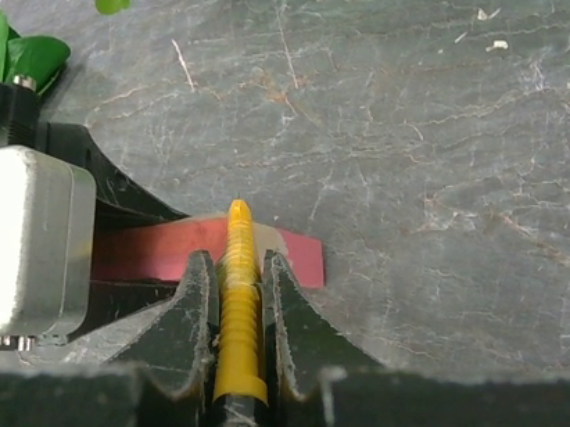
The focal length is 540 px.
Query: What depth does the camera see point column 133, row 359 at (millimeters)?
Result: 79
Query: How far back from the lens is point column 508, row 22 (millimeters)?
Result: 303
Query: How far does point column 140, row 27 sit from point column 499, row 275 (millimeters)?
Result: 365
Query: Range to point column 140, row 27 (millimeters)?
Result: 466
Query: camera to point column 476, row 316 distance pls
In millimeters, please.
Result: 248
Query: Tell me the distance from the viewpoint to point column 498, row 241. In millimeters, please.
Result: 257
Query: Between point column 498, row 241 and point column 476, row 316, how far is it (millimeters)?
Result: 37
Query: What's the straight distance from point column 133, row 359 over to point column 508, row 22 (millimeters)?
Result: 295
